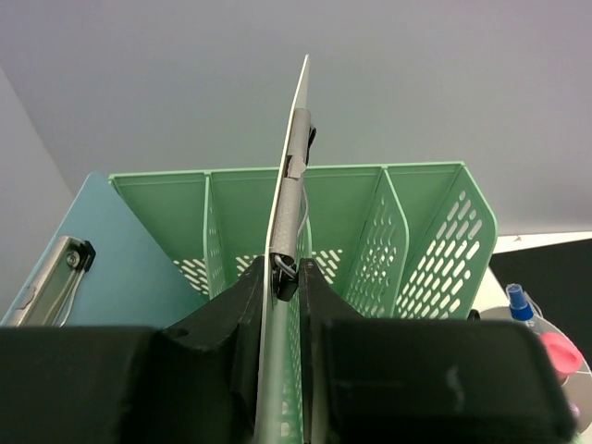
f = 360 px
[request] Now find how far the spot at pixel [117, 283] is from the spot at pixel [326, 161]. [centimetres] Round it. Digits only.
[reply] 29
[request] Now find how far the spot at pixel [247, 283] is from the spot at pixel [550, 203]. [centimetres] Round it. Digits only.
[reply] 65
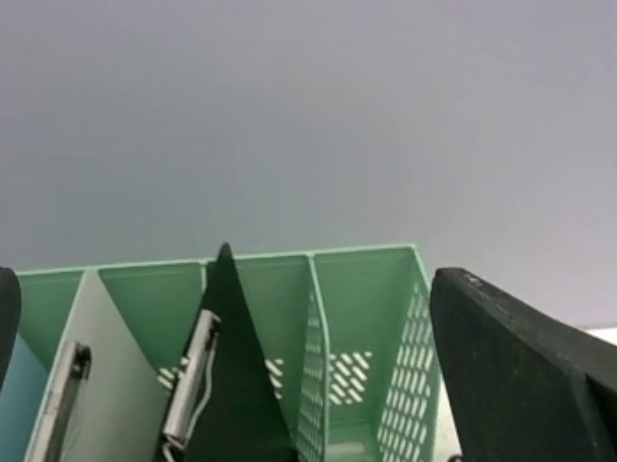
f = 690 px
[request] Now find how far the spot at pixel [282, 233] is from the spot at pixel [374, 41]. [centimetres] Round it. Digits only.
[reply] 21
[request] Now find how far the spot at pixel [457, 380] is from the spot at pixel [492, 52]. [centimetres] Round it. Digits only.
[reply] 47
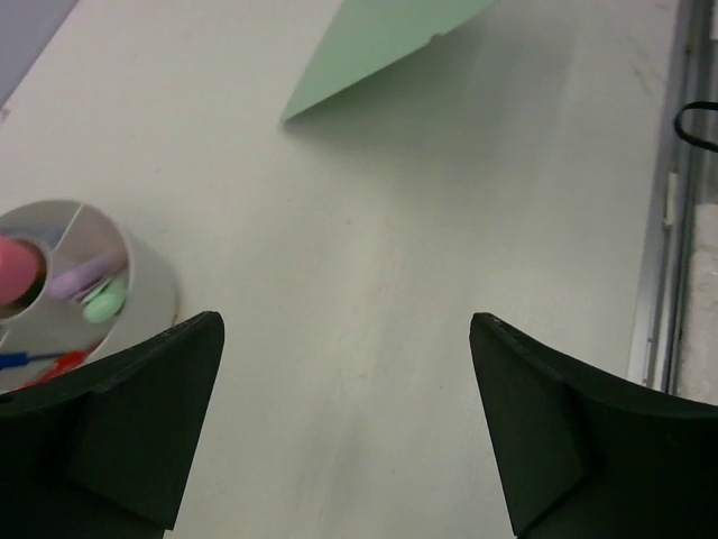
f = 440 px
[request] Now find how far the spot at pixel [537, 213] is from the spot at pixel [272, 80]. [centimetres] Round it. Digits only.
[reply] 32
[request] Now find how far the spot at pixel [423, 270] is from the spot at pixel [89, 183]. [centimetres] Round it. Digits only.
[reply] 36
